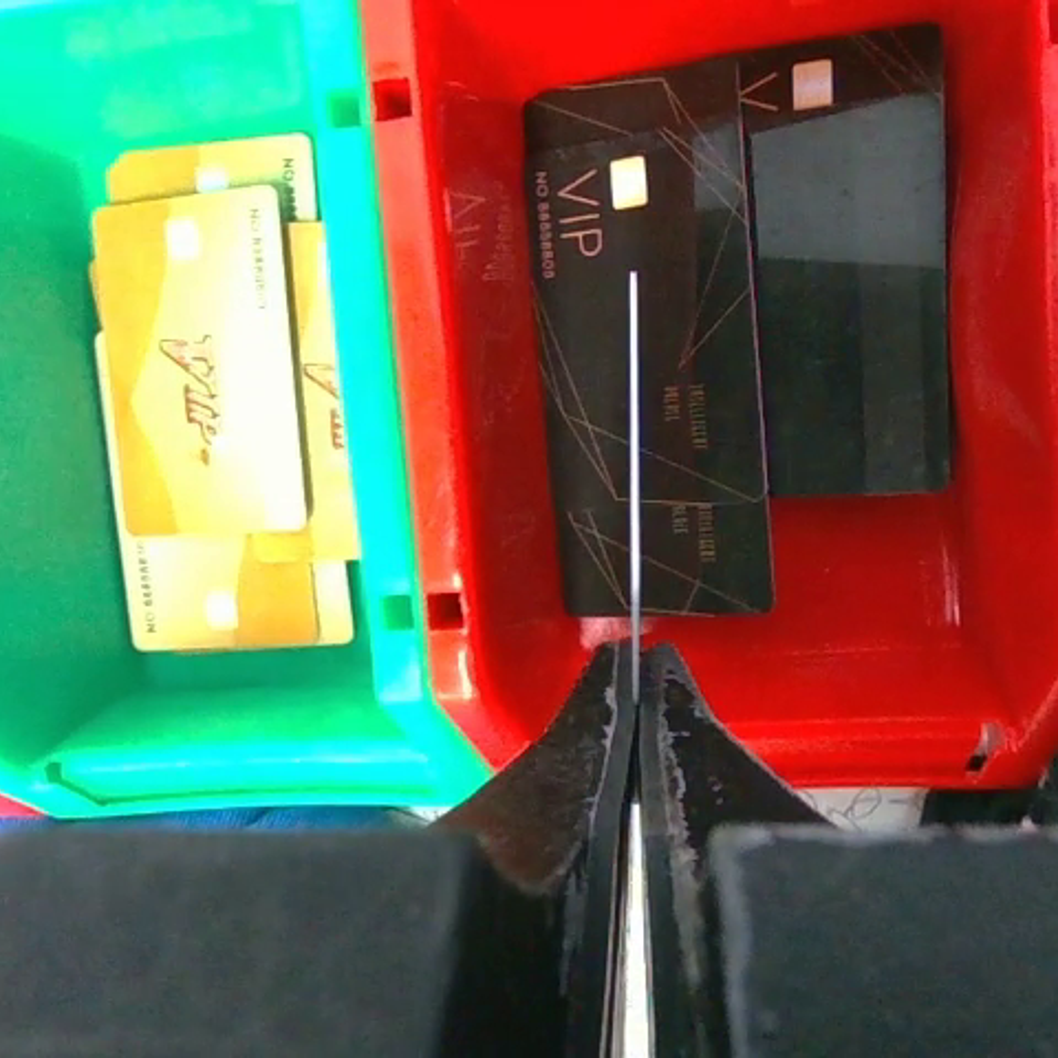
[INFO] the yellow card @ <190, 252> tip-to-tip length: 8.6 centimetres.
[INFO] depth reading for the yellow card @ <190, 252>: 24.0 centimetres.
